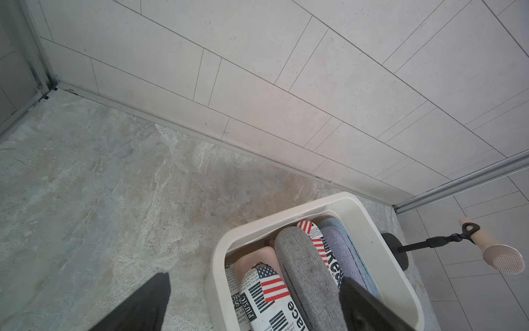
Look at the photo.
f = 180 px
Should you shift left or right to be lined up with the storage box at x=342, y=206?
right
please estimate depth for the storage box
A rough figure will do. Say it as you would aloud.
thirty-seven centimetres
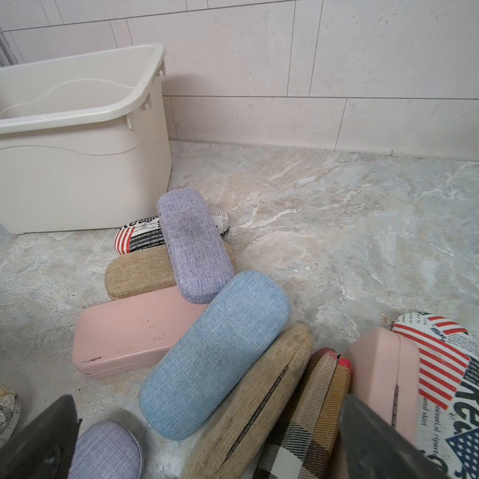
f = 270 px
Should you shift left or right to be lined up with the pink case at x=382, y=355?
right
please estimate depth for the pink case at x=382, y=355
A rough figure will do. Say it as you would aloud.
twenty centimetres
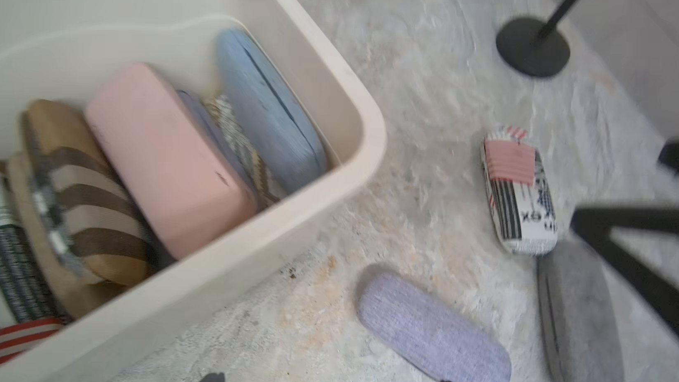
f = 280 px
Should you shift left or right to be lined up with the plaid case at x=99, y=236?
left
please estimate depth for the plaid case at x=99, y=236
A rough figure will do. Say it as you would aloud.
eighteen centimetres
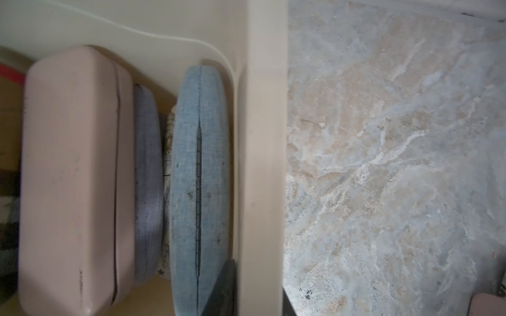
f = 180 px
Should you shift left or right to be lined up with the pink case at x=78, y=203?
left
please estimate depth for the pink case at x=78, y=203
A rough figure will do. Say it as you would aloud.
ten centimetres
